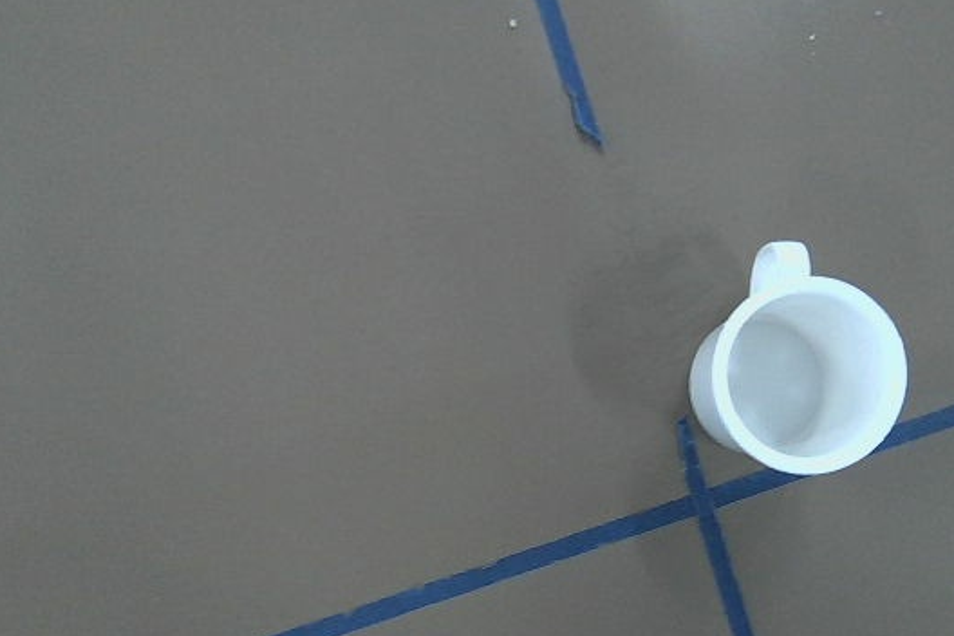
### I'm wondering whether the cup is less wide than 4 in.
Yes

